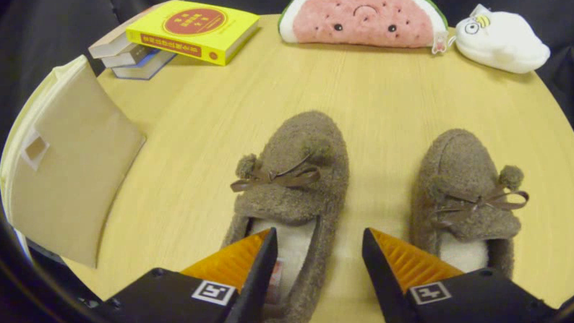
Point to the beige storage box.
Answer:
(69,175)

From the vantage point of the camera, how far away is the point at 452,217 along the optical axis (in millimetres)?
127

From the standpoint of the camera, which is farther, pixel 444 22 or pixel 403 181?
pixel 444 22

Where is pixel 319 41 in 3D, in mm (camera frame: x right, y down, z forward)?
(51, -248, 368)

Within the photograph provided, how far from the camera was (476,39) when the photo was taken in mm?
241

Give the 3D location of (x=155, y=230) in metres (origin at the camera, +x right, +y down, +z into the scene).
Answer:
(-0.148, 0.093, 0.215)

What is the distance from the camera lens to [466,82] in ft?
0.908

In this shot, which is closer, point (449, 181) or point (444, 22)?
point (449, 181)

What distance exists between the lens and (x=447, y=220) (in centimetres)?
12.9

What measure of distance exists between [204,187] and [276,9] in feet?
2.135

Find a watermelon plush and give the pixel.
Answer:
[363,14]

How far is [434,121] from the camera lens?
0.245 metres

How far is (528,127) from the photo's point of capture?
0.204 metres

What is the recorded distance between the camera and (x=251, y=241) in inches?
5.29

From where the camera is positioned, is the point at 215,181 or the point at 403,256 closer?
the point at 403,256

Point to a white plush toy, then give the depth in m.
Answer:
(501,41), 0.204 m

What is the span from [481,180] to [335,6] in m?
0.356

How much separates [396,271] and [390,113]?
228mm

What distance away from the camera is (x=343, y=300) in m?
0.155

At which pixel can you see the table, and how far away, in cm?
(379, 88), 29.2 cm

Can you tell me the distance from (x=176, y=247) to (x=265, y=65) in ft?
1.102
